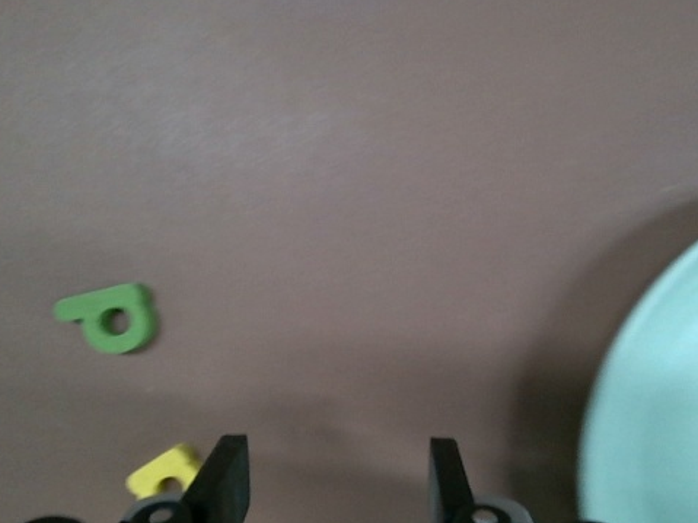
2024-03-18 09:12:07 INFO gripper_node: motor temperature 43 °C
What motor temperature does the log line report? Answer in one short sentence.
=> The log reports a motor temperature of 43 °C.
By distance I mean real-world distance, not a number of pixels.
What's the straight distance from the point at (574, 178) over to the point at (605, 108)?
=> 2.8 cm
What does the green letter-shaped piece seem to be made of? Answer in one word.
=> Foam
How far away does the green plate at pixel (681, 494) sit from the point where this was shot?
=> 19.5 cm
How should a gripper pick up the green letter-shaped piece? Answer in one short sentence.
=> Close the fingers gently on its opposite sides, since it lies low on the surface.
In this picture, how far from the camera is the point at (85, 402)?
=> 21.8 cm
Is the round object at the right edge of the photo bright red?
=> No, the round object at the right edge is a pale teal color.
